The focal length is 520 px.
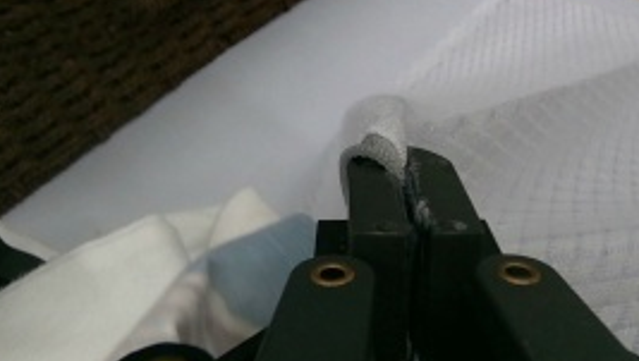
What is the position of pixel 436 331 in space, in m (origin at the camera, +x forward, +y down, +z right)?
(0.080, 0.023, 0.018)

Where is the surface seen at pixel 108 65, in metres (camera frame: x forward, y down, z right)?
(0.304, -0.065, -0.118)

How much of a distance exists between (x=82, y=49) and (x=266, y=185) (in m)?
0.122

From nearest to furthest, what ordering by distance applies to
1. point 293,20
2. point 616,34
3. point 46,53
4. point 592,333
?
point 592,333 < point 46,53 < point 616,34 < point 293,20

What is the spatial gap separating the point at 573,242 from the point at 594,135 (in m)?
0.071

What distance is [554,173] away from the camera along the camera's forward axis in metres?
0.257

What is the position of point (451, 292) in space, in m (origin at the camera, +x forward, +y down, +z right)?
(0.079, 0.017, 0.020)

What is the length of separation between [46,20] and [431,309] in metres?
0.257

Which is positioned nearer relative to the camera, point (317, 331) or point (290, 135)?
point (317, 331)

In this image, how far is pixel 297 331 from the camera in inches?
2.44

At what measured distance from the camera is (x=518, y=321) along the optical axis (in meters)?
0.061

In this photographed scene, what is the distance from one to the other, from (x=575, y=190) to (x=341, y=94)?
5.68 inches

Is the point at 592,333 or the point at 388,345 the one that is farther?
the point at 388,345

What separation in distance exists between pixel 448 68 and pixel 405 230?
0.830 ft

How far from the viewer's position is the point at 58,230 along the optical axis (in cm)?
29.5

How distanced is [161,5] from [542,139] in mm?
224

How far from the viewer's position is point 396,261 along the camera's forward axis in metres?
0.080

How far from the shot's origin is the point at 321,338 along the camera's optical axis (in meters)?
0.061

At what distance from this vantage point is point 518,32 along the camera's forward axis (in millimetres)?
321

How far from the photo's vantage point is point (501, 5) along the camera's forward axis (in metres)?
0.338

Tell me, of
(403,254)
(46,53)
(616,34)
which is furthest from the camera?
(616,34)

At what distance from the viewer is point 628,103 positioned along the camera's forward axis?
0.894 ft

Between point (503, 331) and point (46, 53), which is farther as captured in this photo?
point (46, 53)
